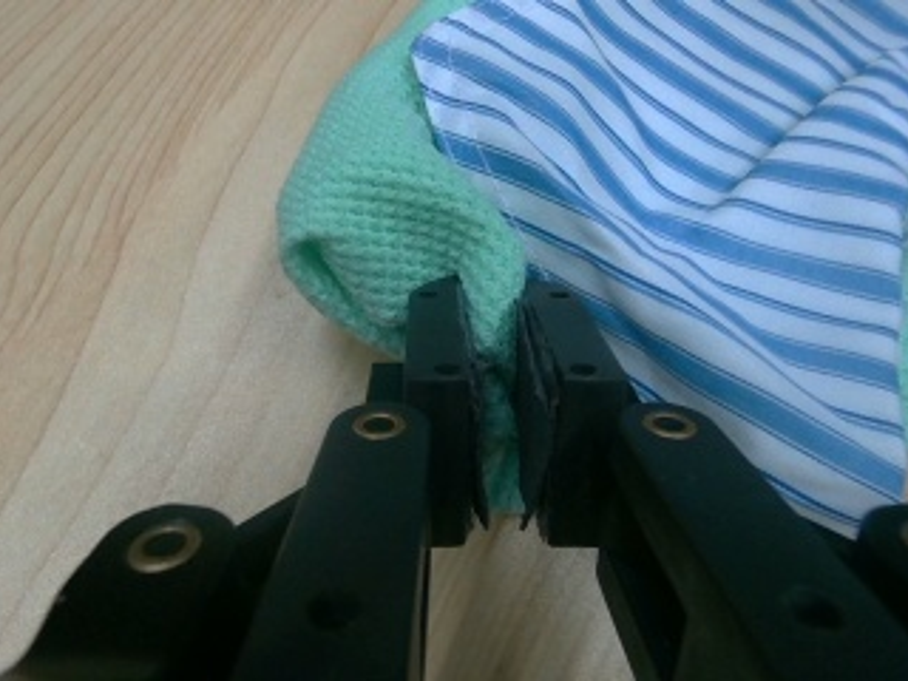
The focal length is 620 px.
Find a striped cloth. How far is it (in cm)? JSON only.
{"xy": [719, 148], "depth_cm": 12.9}
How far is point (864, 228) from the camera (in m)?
0.114
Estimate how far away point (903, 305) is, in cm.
11.0
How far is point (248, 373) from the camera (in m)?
0.116
